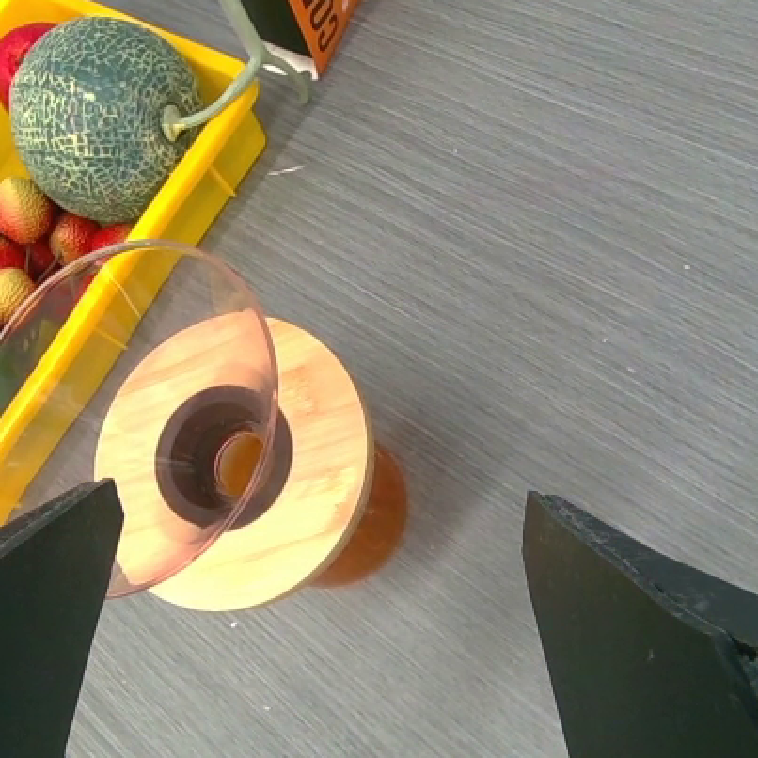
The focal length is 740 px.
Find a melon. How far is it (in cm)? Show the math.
Position in the image: (94, 85)
Opposite edges: (44, 188), (155, 35)
Size in pixels = sqrt((155 - 44)^2 + (188 - 35)^2) = 189 px
Actual size ≈ 11.2 cm
Depth = focal length * actual size / size in pixels = 740 * 11.2 / 189 = 43.9 cm
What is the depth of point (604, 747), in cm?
10.6
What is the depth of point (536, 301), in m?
0.41
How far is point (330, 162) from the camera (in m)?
0.48
